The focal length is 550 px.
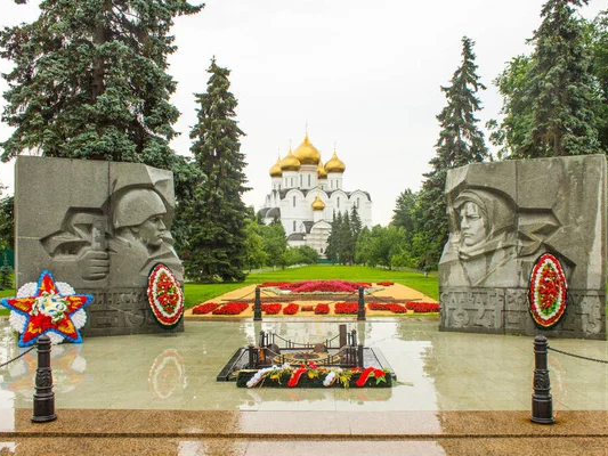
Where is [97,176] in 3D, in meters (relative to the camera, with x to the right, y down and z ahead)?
(-4.79, -1.20, 12.89)

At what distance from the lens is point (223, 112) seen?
35.4 meters

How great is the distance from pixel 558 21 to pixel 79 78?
22362mm

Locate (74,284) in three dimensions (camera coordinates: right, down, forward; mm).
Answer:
(-5234, 1290, 12686)

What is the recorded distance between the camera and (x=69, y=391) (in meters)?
7.99

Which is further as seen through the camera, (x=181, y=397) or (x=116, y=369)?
(x=116, y=369)

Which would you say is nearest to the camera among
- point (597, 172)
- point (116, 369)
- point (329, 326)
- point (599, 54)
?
point (116, 369)

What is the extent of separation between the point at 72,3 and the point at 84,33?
0.93 metres

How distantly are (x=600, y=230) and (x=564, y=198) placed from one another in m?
1.04

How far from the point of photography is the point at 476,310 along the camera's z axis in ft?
43.4

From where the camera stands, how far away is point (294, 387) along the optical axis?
7923 millimetres

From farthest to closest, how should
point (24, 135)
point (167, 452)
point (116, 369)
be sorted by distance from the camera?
point (24, 135), point (116, 369), point (167, 452)

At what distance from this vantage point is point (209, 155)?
3517cm

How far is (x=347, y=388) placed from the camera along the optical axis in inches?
310

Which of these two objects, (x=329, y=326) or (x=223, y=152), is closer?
(x=329, y=326)

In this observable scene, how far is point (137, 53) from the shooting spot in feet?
61.3

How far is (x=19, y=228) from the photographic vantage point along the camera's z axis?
12.2 meters

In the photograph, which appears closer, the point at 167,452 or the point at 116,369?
the point at 167,452

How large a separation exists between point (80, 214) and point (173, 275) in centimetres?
260

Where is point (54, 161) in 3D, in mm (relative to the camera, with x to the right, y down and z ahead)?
(-5632, -1504, 12533)

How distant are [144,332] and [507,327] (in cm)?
861

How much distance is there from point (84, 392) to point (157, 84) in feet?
41.0

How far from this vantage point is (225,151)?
3494cm
